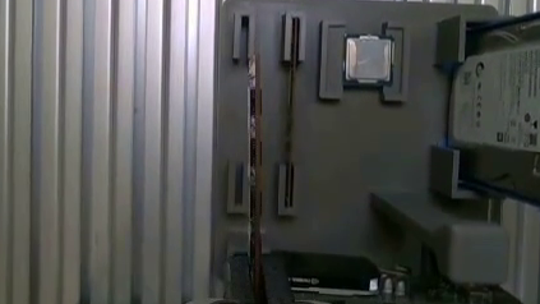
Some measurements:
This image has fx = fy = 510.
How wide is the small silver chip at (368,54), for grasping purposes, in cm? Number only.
3.3
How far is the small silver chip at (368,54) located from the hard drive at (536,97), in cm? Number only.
11.7
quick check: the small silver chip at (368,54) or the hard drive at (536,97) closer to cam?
hard drive
